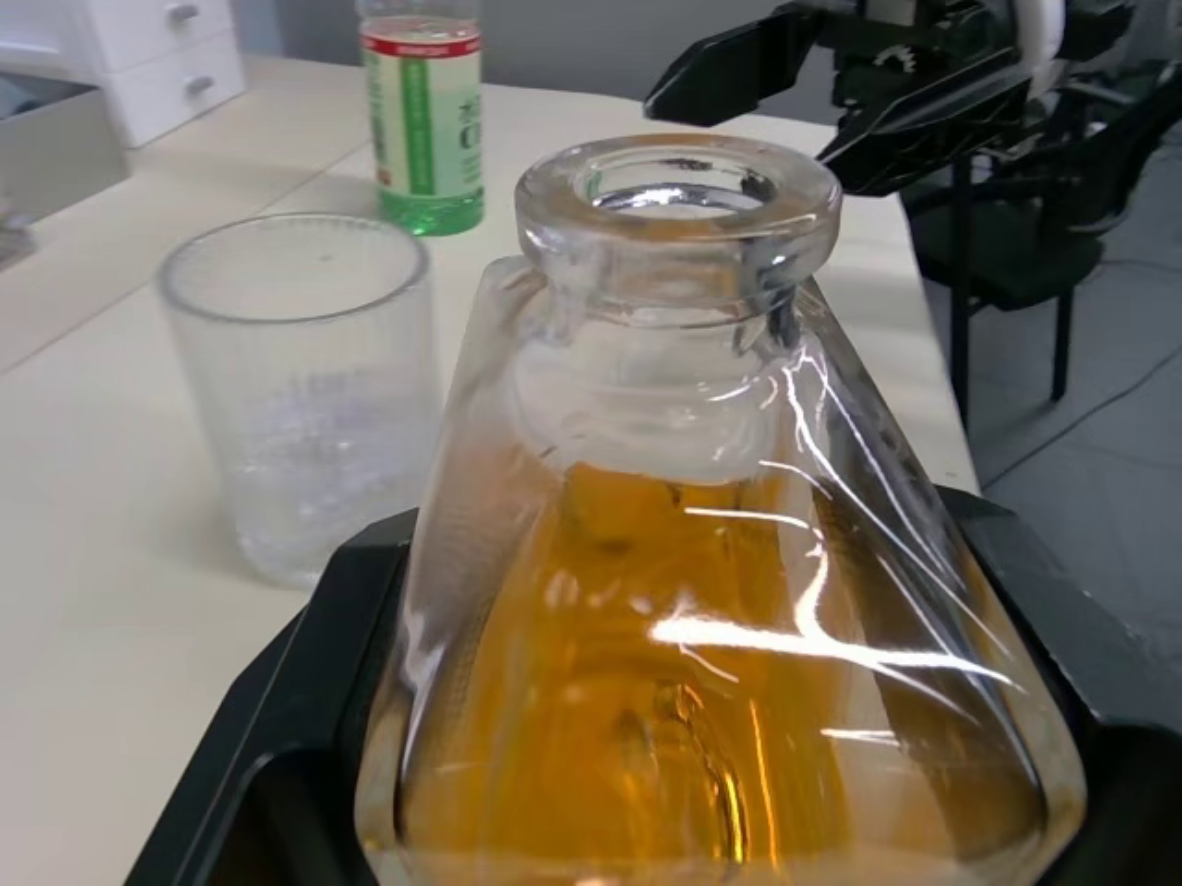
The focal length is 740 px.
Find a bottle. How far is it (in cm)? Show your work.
Location: (420, 45)
Endpoints: (372, 118), (481, 115)
Size in pixels = sqrt((481 - 372)**2 + (118 - 115)**2) = 109 px
True size ~ 5.9 cm
Depth = focal length * true size / size in pixels = 740 * 5.9 / 109 = 40.1 cm
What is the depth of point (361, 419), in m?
0.195
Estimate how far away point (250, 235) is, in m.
0.210
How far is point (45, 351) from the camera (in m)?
0.319
